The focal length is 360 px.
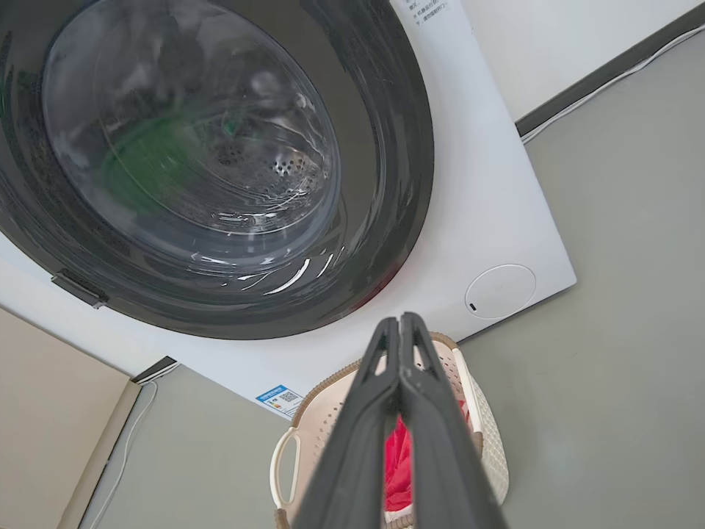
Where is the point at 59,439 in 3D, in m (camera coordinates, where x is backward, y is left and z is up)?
(-1.268, 1.004, -0.601)

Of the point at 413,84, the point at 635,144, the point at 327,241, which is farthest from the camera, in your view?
the point at 635,144

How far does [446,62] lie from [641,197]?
0.487 metres

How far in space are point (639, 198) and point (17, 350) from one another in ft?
6.028

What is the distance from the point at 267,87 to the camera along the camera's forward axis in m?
0.378

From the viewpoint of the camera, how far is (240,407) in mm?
974

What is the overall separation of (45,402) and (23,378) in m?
0.107

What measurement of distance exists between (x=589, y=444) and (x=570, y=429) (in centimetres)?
2.8

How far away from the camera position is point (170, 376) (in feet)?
4.790

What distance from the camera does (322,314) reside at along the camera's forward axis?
1.583ft

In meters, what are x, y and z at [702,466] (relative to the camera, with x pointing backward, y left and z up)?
(-0.303, -0.355, -0.206)

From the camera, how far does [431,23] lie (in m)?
0.344

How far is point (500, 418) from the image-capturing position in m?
0.487

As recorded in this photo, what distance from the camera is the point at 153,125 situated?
0.431 meters

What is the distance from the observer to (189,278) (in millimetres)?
518

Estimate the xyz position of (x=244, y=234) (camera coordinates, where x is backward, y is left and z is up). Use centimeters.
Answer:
(-49.7, 14.0, 4.0)

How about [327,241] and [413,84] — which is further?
[327,241]

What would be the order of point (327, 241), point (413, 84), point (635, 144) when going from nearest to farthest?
point (413, 84) → point (327, 241) → point (635, 144)

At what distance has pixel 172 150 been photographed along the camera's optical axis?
1.485 ft

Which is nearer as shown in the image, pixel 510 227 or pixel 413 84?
pixel 413 84

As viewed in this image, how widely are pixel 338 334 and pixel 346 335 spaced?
0.014 meters

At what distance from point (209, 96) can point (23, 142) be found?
0.203 metres
